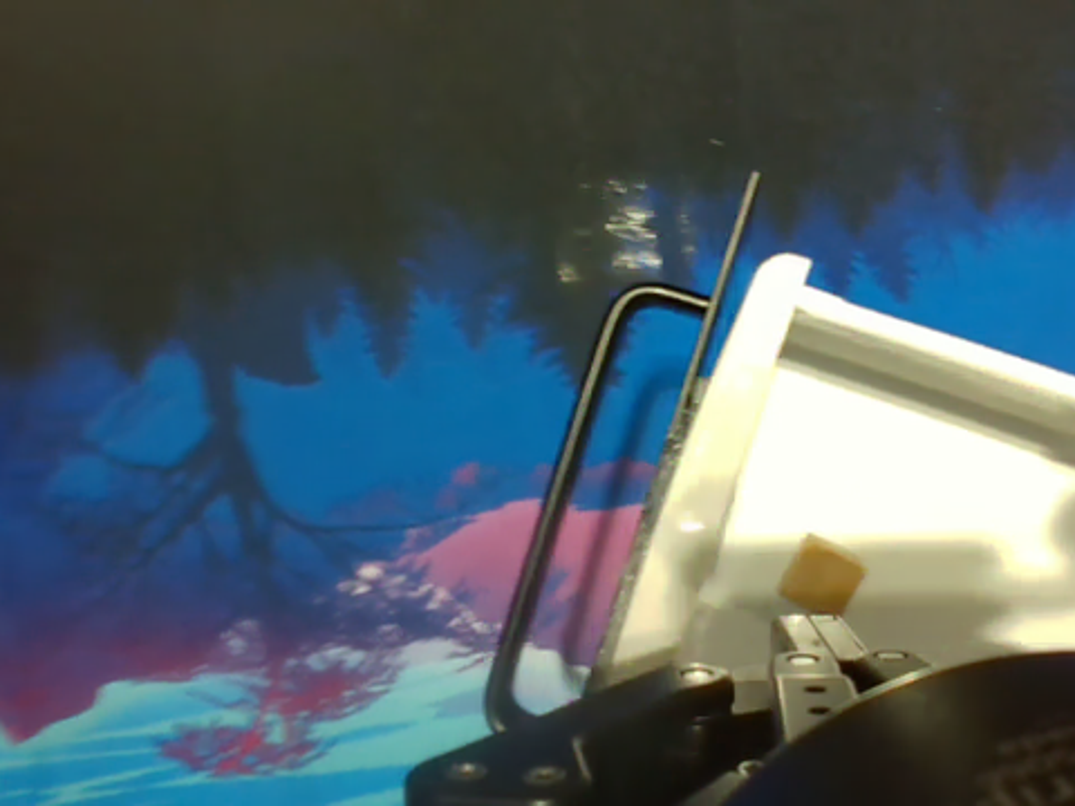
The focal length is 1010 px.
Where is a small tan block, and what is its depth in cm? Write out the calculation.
Location: (820, 574)
Edges: (793, 562), (853, 597)
Apparent size = √((853 - 793)² + (597 - 562)²) = 69 px
Physical size ≈ 2.1 cm
Distance = focal length · physical size / apparent size = 1010 · 2.1 / 69 = 30.7 cm
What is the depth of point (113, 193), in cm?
42.7
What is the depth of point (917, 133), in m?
0.421
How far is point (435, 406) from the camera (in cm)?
43.0
